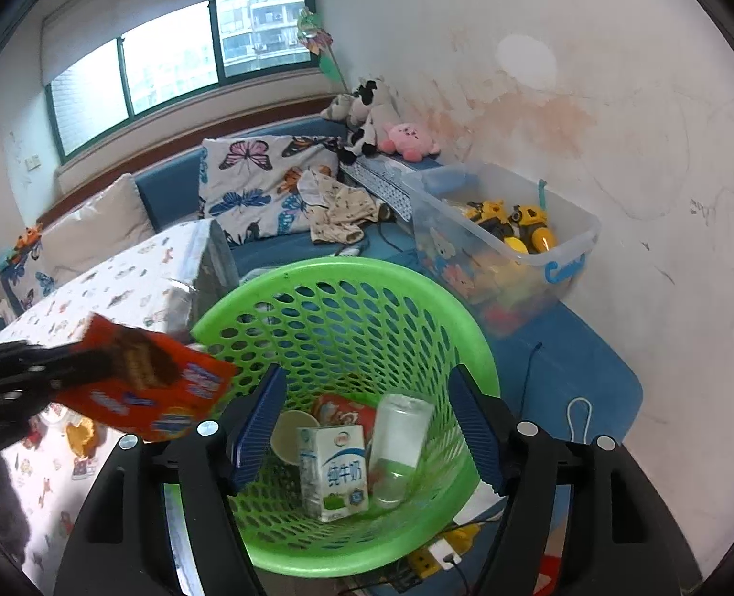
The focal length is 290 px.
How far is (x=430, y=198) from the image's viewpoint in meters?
0.60

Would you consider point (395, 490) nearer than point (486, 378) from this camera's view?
No

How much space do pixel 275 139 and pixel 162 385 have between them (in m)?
1.16

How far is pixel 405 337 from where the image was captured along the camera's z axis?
0.985 feet

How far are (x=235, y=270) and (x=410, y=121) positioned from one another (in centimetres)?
90.2

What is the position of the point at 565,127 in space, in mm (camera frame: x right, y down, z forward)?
(460, -392, 480)

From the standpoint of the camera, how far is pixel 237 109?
1.44m

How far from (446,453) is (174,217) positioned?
1.32 meters

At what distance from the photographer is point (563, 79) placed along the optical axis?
40.8 cm

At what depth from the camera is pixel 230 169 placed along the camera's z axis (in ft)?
3.25

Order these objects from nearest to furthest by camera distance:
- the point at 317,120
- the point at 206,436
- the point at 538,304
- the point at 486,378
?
the point at 206,436, the point at 486,378, the point at 538,304, the point at 317,120

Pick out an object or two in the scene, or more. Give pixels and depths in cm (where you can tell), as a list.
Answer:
- clear plastic bottle (398, 443)
- green basket (345, 291): 30.1 cm
- paper cup (293, 434)
- milk carton (333, 472): 26.4 cm

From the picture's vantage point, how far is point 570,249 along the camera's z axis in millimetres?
438

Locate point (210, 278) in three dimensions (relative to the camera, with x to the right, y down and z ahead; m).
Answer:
(-0.259, -0.032, 0.441)

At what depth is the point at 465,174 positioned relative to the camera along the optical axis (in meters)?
0.78

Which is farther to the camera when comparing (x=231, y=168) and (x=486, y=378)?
(x=231, y=168)

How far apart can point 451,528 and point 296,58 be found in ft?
7.79

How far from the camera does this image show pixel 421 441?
0.873 ft
